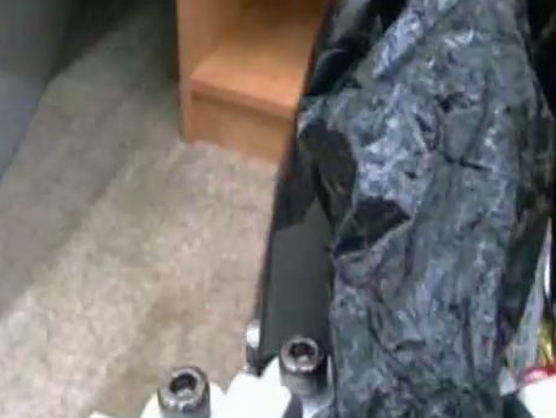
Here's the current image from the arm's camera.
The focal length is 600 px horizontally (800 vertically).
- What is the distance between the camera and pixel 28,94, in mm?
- It's about 722 millimeters away.
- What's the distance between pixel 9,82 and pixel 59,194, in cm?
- Roughly 11.1 centimeters.
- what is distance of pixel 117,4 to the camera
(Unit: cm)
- I'd estimate 96.1 centimeters.
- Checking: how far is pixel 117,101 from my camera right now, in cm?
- Pixel 117,101 sits about 77.1 centimeters away.
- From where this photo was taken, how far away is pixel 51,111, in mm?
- That's 750 millimeters.
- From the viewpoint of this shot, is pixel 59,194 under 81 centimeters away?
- yes
